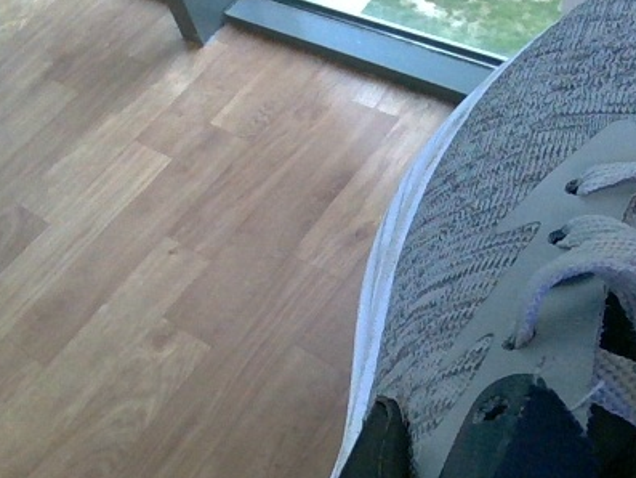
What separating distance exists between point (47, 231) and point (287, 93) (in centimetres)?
50.0

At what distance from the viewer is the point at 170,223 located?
1.101 metres

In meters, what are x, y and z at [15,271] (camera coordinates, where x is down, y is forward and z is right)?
(0.058, 1.118, -0.520)

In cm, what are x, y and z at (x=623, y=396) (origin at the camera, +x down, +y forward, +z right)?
(2.0, 7.9, 4.0)

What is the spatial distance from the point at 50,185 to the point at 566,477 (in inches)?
50.24

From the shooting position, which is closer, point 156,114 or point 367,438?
point 367,438

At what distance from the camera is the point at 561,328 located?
0.082 meters

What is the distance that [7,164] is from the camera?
50.45 inches

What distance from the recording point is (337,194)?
41.69 inches

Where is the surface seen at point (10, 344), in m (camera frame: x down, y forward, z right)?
(0.169, 1.035, -0.493)

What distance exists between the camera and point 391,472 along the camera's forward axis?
0.256 ft

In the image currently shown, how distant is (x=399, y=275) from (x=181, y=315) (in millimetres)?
892

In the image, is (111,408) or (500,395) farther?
(111,408)

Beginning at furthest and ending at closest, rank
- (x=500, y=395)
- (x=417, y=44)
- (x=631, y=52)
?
(x=417, y=44)
(x=631, y=52)
(x=500, y=395)

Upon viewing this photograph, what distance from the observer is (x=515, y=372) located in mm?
79

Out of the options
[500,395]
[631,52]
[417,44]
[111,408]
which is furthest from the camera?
[417,44]

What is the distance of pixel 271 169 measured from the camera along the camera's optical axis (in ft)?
3.683

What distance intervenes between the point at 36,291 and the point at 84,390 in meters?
0.226

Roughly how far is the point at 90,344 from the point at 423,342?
976 millimetres

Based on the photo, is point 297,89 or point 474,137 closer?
point 474,137

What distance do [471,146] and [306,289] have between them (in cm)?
82.7

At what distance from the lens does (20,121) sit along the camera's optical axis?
1348 mm

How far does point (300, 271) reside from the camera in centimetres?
98.8
